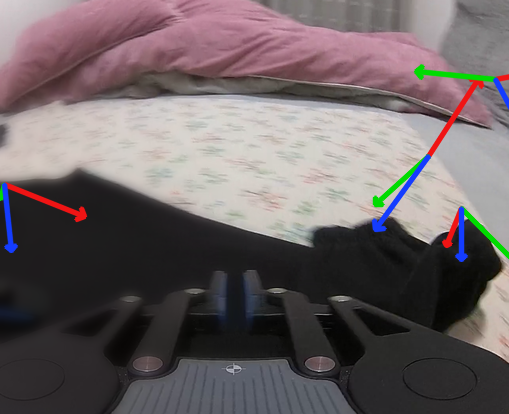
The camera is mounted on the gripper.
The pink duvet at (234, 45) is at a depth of 74.0 cm.
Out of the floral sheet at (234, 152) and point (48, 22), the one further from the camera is point (48, 22).
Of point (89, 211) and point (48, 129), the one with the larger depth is point (48, 129).
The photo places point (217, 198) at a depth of 40.5 cm.
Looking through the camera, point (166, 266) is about 27.1 cm away.
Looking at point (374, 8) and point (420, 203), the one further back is point (374, 8).
